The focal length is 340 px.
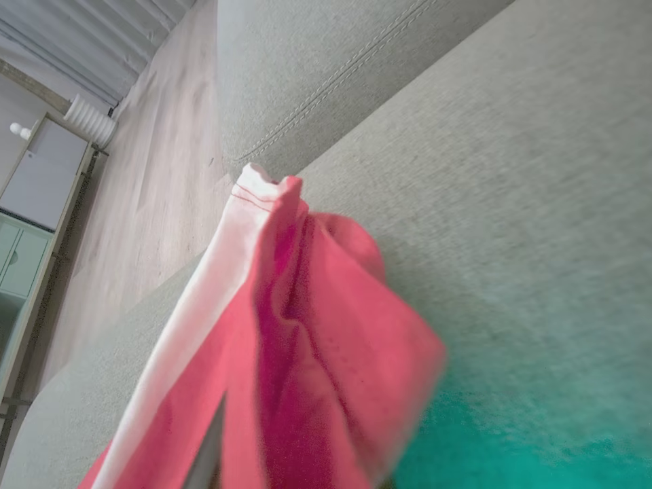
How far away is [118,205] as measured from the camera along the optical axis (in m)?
1.762

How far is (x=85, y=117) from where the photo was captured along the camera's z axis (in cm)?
250.7

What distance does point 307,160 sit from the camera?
1.074ft

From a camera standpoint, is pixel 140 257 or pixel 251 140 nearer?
pixel 251 140

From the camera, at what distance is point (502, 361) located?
0.289 feet

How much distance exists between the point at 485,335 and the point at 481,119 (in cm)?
8.4

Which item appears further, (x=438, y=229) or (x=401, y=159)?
(x=401, y=159)

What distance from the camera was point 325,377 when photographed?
8.5cm

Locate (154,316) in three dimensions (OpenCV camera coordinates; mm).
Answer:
(-131, 55, 240)

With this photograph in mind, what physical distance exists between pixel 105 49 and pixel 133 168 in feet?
5.915

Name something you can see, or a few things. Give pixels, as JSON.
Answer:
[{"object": "garment", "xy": [293, 353]}]

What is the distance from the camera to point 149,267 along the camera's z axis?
3.864 ft

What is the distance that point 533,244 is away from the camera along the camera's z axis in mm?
99

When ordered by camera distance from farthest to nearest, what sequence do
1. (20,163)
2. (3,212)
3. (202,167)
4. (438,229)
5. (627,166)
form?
(20,163) → (3,212) → (202,167) → (438,229) → (627,166)

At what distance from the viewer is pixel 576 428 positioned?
74 millimetres

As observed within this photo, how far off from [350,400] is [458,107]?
12.6 centimetres

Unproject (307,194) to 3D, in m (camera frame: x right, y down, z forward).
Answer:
(-0.011, -0.028, 0.194)

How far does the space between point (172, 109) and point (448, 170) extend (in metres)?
2.051
